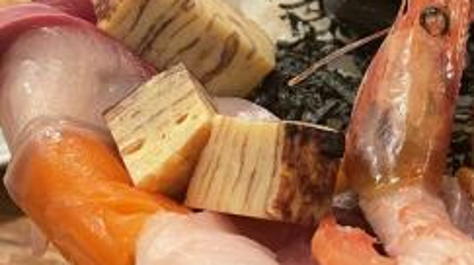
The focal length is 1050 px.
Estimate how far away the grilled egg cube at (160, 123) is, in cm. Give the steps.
Edges: (113, 106), (182, 198)
Real size ≈ 2.2 cm
Size in pixels = √((182 - 113)² + (198 - 106)²) = 115 px
Distance from the camera = focal length × real size / size in pixels = 1050 × 2.2 / 115 = 20.1 cm
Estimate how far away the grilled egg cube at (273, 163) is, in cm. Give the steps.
Edges: (197, 159), (336, 181)
Real size ≈ 2.5 cm
Size in pixels = √((336 - 197)² + (181 - 159)²) = 141 px
Distance from the camera = focal length × real size / size in pixels = 1050 × 2.5 / 141 = 18.6 cm
